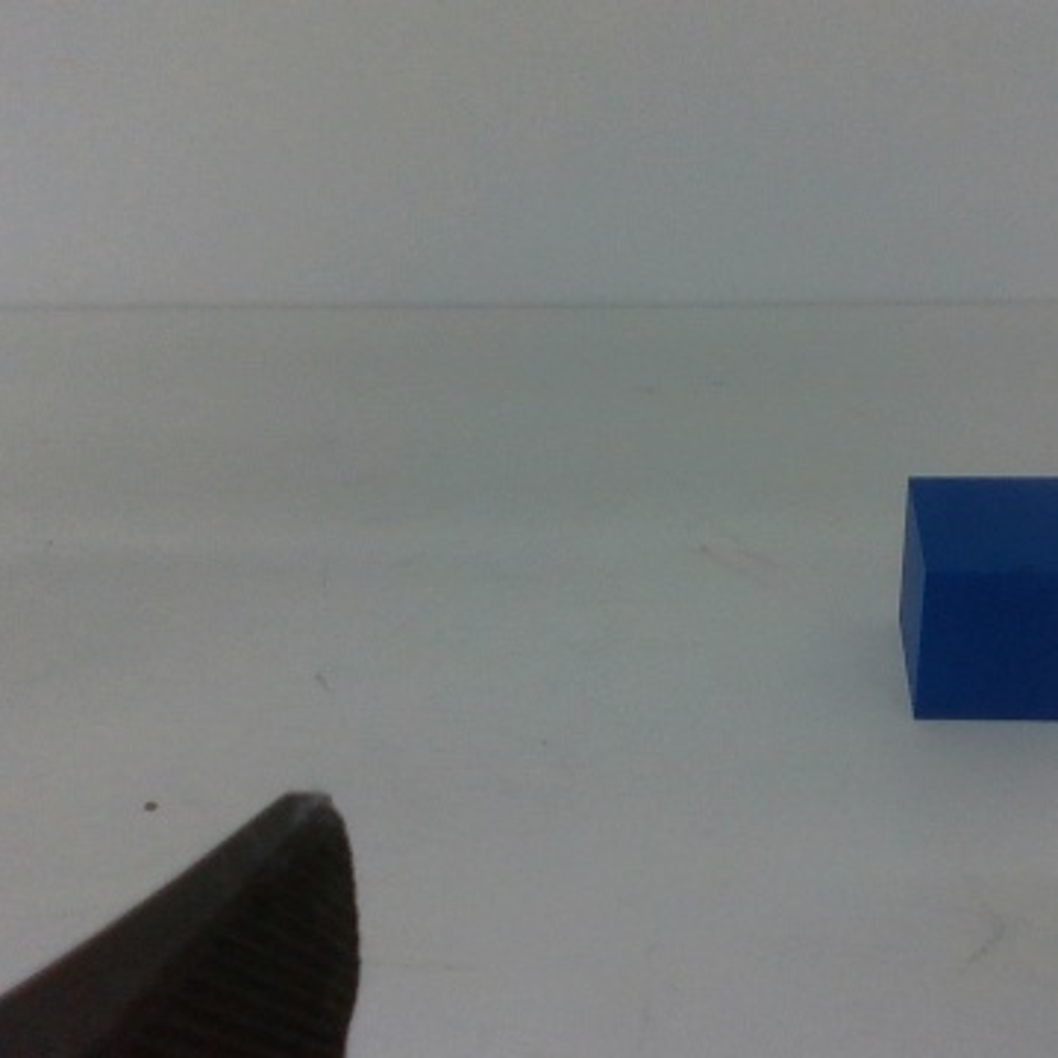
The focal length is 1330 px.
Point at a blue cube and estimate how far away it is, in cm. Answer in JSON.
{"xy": [1012, 562], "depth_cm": 35.3}
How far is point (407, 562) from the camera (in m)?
0.451
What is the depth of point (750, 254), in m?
0.622
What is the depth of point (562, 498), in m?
0.485
